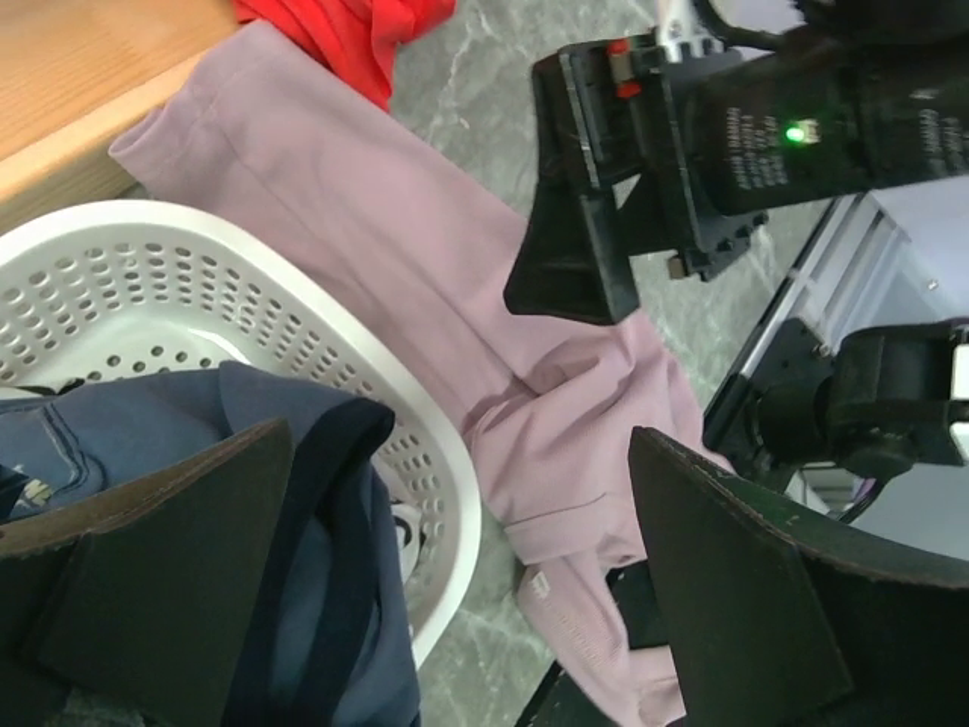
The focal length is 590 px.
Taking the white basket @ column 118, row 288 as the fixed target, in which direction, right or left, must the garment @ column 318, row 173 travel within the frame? left
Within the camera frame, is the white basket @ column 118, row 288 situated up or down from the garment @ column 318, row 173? down
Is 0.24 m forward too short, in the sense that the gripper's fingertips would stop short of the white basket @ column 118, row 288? No.
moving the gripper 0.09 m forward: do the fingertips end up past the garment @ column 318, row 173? No.
